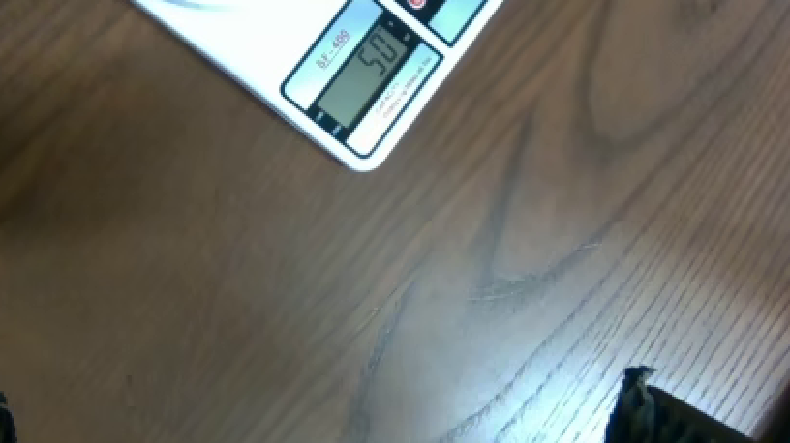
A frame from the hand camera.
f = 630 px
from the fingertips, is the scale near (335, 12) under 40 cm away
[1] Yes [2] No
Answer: 1
